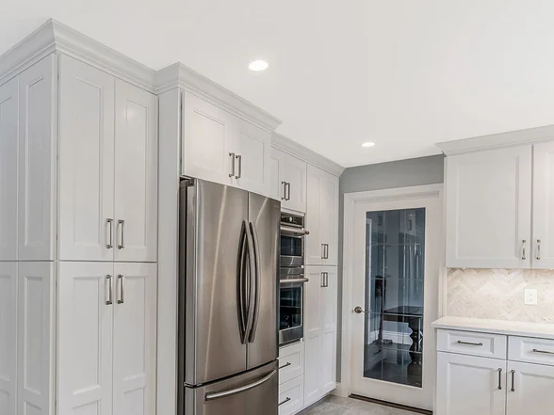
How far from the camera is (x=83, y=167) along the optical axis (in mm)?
1957

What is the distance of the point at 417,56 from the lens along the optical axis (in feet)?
8.30

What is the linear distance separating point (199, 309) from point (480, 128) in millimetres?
2795

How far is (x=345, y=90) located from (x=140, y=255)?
5.50 ft

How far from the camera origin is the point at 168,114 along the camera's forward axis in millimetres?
2421

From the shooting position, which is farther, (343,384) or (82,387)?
(343,384)

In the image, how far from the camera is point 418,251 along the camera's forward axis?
14.9 feet

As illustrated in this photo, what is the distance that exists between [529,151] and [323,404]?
2890 mm

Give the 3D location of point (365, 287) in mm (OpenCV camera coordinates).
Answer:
(876, 899, 4726)

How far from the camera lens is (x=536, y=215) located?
3870 millimetres

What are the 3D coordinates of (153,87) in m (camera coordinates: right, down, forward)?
(-0.75, -0.70, 2.44)

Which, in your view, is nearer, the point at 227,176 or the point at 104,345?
the point at 104,345

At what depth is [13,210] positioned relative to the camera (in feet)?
6.48

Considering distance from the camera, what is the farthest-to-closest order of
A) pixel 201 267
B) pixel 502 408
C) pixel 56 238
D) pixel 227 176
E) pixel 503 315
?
pixel 503 315
pixel 502 408
pixel 227 176
pixel 201 267
pixel 56 238

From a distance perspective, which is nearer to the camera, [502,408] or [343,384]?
[502,408]

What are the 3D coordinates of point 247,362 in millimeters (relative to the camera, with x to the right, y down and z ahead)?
(-209, 997, 2561)

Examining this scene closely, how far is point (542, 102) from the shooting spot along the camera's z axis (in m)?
3.33

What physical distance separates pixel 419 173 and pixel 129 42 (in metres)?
3.30

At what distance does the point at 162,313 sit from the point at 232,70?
4.79 feet

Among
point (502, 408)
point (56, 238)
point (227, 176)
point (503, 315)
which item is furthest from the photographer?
point (503, 315)

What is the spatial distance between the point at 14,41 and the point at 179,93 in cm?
88

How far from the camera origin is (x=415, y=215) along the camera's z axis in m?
4.62

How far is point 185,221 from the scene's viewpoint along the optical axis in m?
2.29
